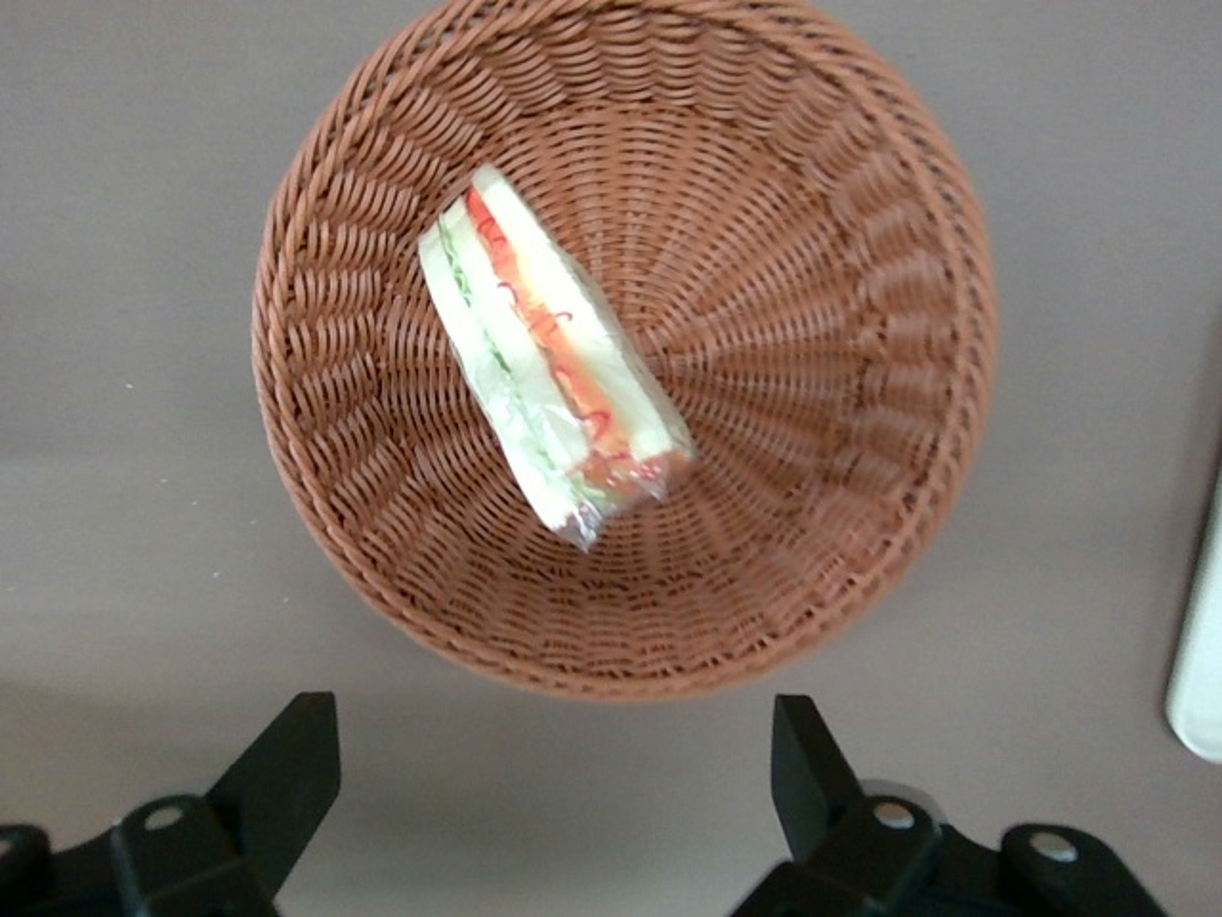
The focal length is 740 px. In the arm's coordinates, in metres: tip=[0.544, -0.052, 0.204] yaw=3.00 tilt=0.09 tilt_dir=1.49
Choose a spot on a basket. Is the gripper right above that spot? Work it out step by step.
Basket: at (841, 289)
Going straight down, the gripper lands at: (586, 471)
Error right in the picture ~ 0.114 m
Error up in the picture ~ 0.085 m
Picture right, in the arm's axes = (cos(yaw), sin(yaw)) = (cos(3.00), sin(3.00)) = (-0.990, 0.141)
Picture up, in the arm's axes = (-sin(yaw), cos(yaw)) = (-0.141, -0.990)
Move = error right * picture right + error up * picture up = 0.114 * (-0.990, 0.141) + 0.085 * (-0.141, -0.990) = (-0.125, -0.068) m
Goal = tip + move = (0.544, -0.052) + (-0.125, -0.068) = (0.419, -0.120) m
Length of the move = sqrt((-0.125)**2 + (-0.068)**2) = 0.142 m
Lined up (within 0.02 m)? 0.142 >= 0.02, so no
